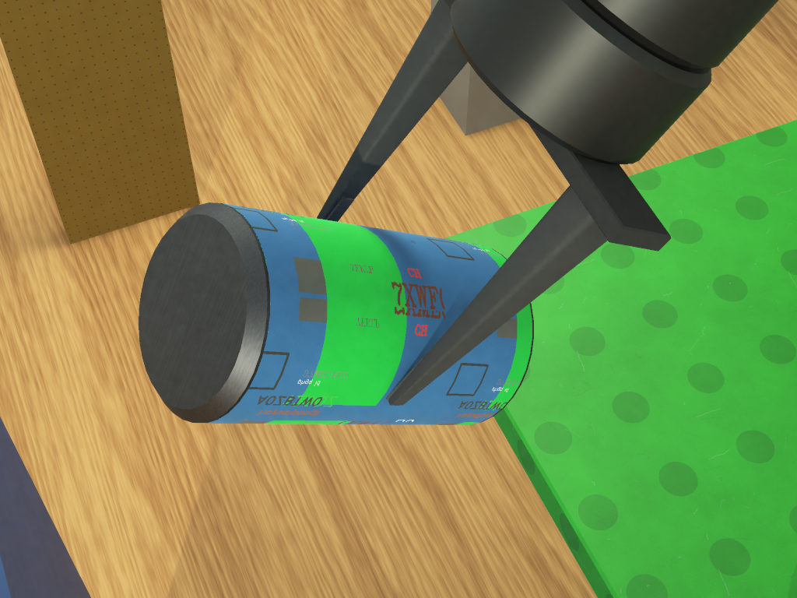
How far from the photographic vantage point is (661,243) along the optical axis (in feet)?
1.016

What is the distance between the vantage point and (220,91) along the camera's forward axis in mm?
1974

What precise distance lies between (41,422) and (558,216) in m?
1.379

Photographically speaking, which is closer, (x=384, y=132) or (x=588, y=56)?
(x=588, y=56)

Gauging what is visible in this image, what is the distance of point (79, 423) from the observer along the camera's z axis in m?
1.575

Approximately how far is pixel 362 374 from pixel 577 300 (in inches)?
20.00

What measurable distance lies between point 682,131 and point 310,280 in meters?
1.679

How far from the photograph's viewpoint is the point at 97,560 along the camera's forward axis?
145.5 cm

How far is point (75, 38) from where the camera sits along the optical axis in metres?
1.494

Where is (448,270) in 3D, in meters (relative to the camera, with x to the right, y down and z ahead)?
(0.016, -0.009, 0.383)

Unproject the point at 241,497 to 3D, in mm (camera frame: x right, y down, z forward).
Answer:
(-202, 257, 1509)

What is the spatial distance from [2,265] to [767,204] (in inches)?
47.76

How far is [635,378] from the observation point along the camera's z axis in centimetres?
80.1

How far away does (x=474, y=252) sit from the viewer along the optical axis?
0.404 m

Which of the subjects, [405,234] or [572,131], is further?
[405,234]

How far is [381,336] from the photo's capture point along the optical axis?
355 mm

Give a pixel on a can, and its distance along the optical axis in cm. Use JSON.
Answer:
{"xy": [317, 322], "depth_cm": 33.7}

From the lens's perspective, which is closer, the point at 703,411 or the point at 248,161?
the point at 703,411
